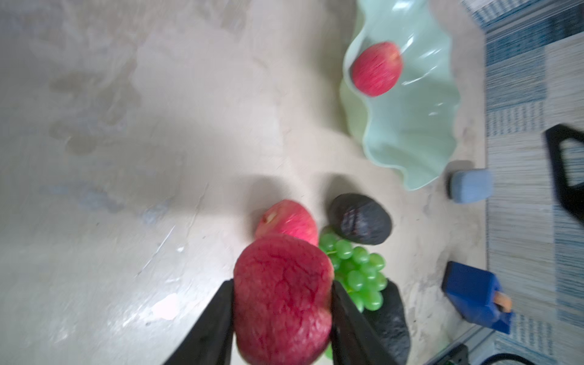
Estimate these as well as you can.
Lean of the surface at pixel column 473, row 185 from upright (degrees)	83
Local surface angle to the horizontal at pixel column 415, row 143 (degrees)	59
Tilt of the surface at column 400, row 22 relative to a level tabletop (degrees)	51
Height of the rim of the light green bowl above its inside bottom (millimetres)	62
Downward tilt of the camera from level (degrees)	56
